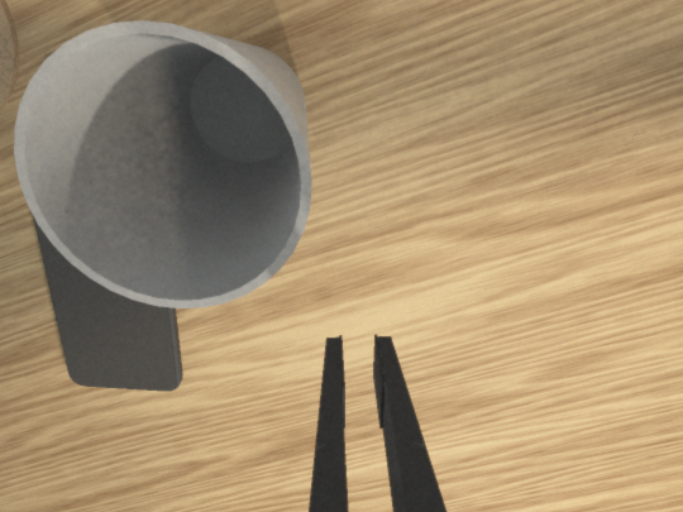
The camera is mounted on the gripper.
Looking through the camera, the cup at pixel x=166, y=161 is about 21.3 centimeters away.
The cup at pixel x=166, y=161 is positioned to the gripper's left.
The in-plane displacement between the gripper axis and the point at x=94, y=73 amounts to 7.9 centimeters left and 8.1 centimeters up.
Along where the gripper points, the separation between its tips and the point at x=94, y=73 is 3.4 centimeters.
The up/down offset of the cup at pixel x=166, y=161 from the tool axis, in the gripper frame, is 3.5 centimeters up.
